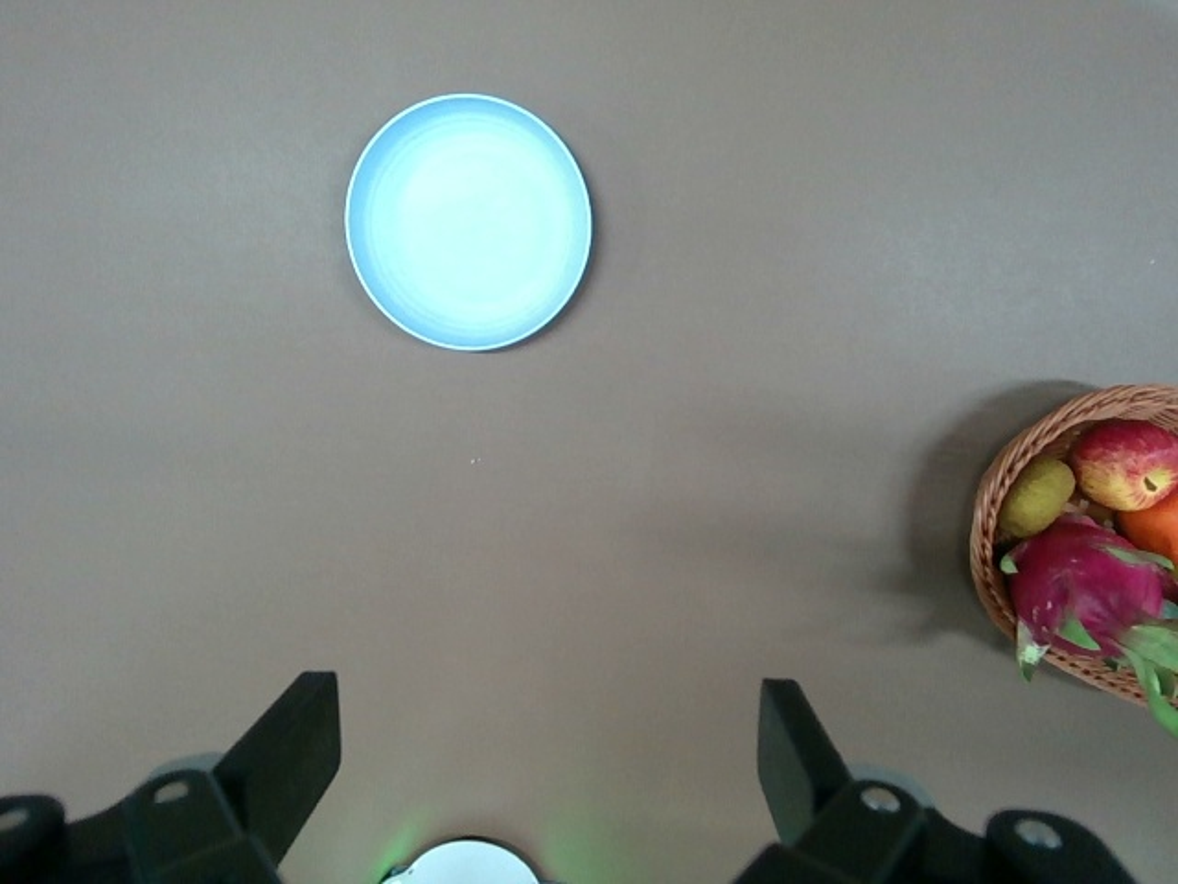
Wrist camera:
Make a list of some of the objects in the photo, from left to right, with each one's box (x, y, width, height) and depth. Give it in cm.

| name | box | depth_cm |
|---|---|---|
| light blue plate | [346, 94, 247, 256] | 58.2 |
| brown wicker basket | [970, 385, 208, 319] | 56.1 |
| pink dragon fruit | [1001, 514, 177, 223] | 53.6 |
| red apple | [1069, 420, 109, 92] | 55.7 |

